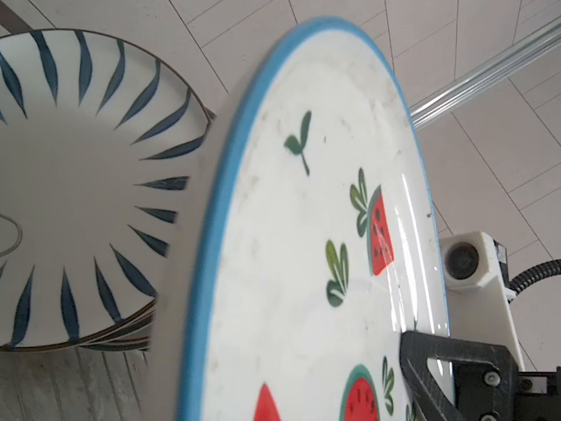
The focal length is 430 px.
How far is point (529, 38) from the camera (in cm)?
83.4
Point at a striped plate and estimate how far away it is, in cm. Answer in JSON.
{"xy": [78, 195], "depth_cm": 26.8}
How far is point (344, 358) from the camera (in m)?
0.13
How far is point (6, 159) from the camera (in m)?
0.27
